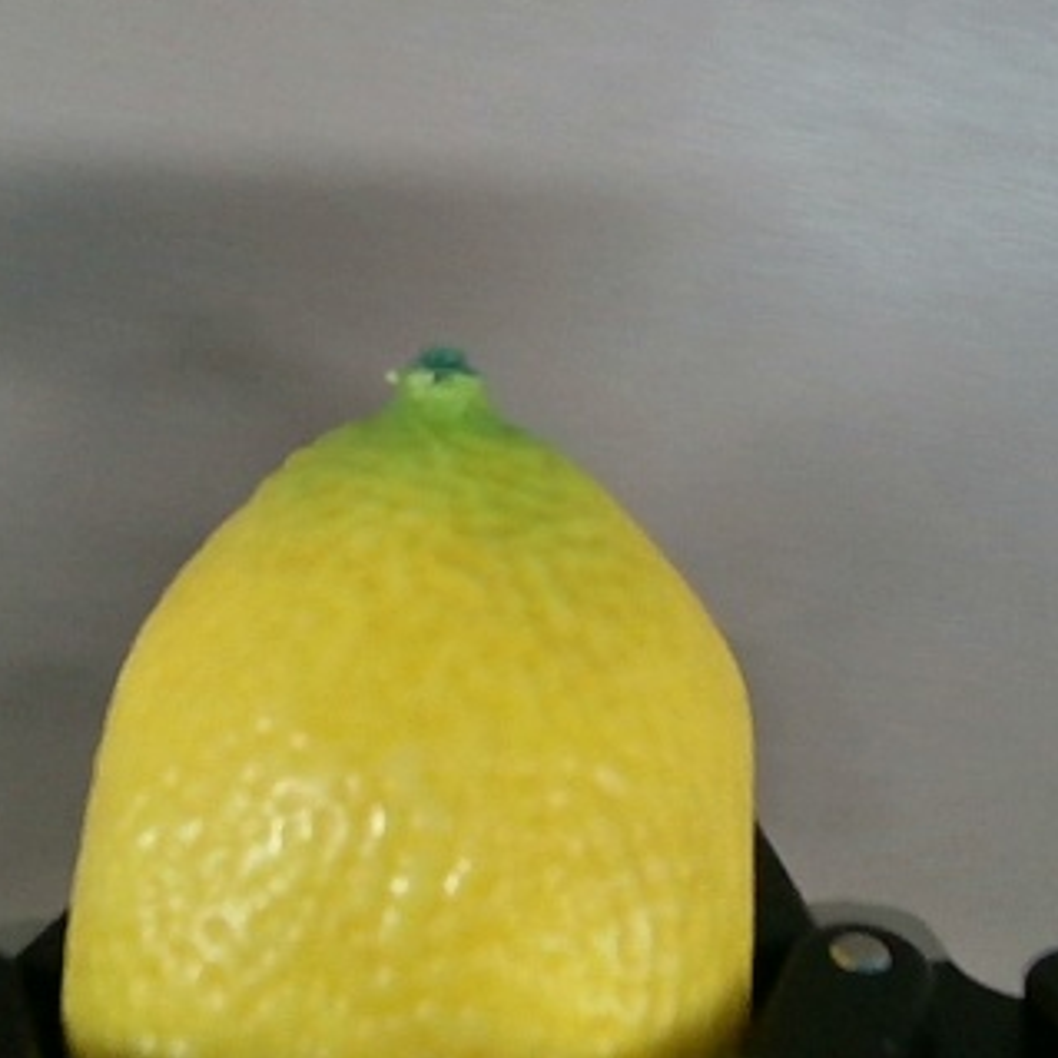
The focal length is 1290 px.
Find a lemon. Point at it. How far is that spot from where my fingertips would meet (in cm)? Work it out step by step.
Where the fingertips would meet: at (464, 821), depth ≈ 16.4 cm
Lemon: at (419, 847), depth ≈ 9.6 cm
Forward = object depth - fingertip depth = 9.6 - 16.4 = -6.8 cm
Right of the fingertips ≈ 0.1 cm
Down from the fingertips ≈ -2.3 cm
Distance = sqrt(forward^2 + right^2 + down^2) = sqrt((-6.8)^2 + 0.1^2 + (-2.3)^2) = 7.2 cm
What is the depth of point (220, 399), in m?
0.203
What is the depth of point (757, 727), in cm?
20.8
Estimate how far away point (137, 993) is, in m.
0.095
